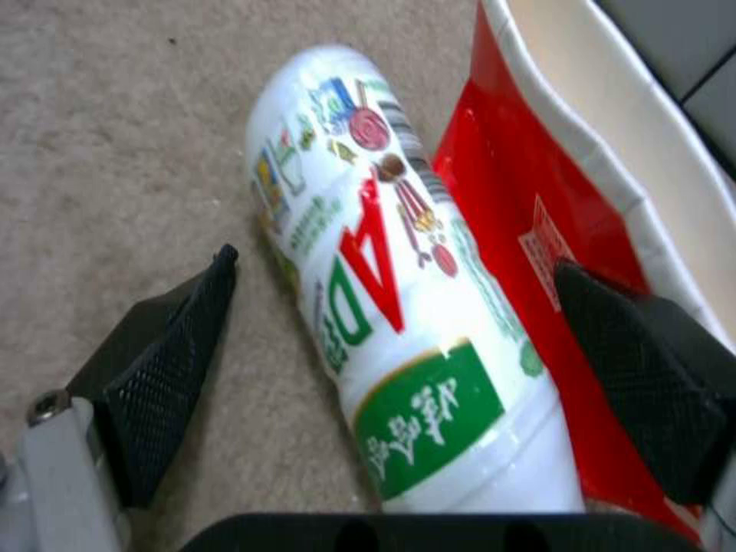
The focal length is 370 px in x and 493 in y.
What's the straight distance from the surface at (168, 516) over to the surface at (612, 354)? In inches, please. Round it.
They're about 5 inches apart.
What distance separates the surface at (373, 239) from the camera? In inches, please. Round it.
That's 4 inches.
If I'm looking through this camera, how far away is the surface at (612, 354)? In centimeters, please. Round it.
Close to 9 centimeters.
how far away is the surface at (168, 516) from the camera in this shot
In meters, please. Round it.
0.10 meters or so.
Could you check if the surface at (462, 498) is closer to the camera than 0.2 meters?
Yes.
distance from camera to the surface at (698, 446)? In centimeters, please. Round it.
That's 7 centimeters.
